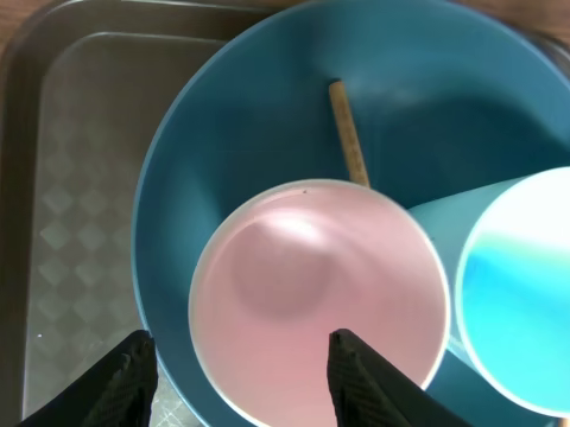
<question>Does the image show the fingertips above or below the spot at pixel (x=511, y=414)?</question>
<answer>above</answer>
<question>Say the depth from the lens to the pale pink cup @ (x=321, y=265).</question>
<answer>18.2 cm</answer>
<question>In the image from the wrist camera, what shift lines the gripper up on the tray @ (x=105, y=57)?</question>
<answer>left by 6.7 cm, up by 5.8 cm</answer>
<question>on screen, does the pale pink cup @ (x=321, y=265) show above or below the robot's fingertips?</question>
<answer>above</answer>
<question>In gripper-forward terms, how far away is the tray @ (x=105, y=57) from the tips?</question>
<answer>13.9 cm</answer>
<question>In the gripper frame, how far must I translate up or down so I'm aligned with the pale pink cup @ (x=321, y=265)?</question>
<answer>down by 2.9 cm</answer>
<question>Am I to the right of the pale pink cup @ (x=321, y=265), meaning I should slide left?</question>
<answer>no</answer>
